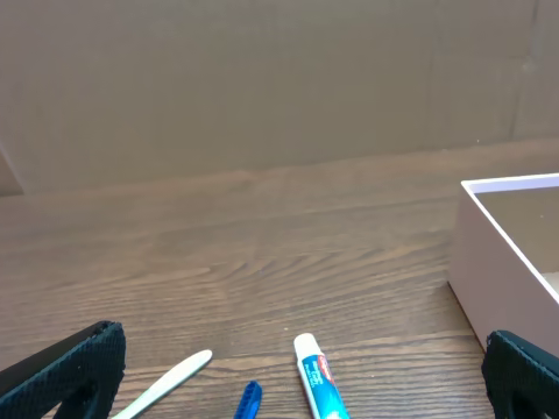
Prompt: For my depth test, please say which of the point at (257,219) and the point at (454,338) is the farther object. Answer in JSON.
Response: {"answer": "point at (257,219)"}

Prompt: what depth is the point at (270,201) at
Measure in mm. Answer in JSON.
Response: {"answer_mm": 516}

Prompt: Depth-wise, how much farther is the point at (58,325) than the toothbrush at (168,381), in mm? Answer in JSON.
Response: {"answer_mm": 79}

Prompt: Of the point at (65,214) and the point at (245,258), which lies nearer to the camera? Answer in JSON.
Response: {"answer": "point at (245,258)"}

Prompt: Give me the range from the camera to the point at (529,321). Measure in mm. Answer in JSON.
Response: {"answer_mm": 204}

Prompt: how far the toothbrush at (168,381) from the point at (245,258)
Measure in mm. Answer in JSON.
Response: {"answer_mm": 156}

